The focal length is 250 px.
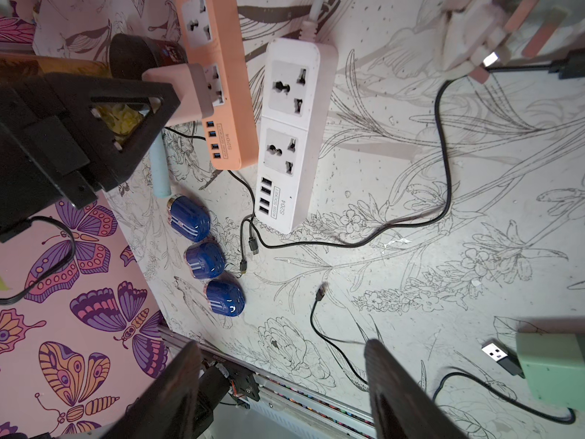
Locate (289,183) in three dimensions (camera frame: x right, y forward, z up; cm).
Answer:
(-0.3, 22.9, 3.2)

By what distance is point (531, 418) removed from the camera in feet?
0.736

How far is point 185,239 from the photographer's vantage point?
0.443m

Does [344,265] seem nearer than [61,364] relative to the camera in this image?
Yes

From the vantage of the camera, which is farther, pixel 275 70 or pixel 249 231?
pixel 249 231

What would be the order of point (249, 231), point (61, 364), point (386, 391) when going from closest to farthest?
1. point (386, 391)
2. point (249, 231)
3. point (61, 364)

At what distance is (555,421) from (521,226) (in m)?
0.161

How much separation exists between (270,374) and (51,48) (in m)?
0.723

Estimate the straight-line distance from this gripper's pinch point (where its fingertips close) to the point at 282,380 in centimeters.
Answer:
40.7

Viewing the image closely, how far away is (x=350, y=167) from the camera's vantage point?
22.4cm

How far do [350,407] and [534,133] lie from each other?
0.369 meters

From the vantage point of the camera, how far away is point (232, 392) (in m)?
0.560

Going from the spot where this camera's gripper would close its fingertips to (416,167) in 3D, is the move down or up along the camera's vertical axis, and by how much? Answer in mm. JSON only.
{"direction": "up", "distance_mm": 87}

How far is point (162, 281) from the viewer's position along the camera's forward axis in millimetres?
586

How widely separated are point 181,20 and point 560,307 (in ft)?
1.235

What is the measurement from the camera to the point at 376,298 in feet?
0.866

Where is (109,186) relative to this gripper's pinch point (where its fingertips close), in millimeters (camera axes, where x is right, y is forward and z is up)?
(-120, 64, 70)

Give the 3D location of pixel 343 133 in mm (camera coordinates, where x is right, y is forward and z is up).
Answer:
(43, 216, 70)

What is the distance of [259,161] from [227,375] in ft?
1.613

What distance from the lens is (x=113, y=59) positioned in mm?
256

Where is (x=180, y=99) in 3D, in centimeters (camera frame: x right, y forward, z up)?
(-9.5, 20.2, 9.4)

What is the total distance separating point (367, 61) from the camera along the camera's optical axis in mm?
186

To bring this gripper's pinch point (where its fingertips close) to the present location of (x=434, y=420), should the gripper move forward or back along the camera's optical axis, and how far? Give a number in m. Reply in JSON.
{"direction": "back", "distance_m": 0.033}

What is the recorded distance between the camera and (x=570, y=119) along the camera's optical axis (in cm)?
14.5

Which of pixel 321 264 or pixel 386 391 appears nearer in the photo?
pixel 386 391

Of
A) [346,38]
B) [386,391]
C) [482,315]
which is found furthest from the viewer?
[482,315]

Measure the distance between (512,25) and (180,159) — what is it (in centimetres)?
36.4
